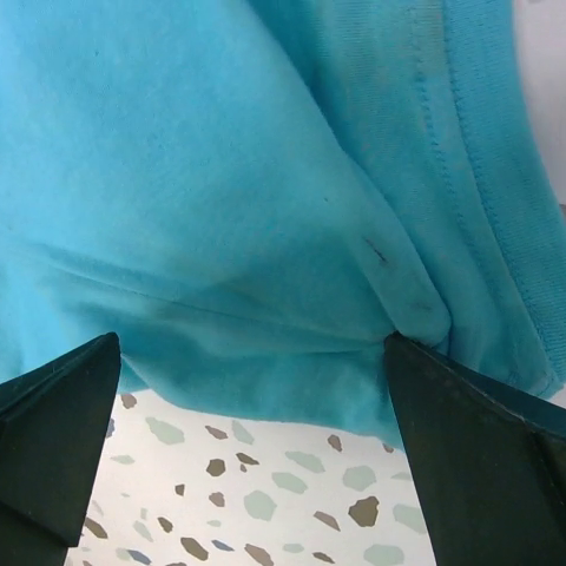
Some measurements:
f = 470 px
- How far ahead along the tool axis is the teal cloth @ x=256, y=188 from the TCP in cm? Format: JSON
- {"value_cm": 2.7}
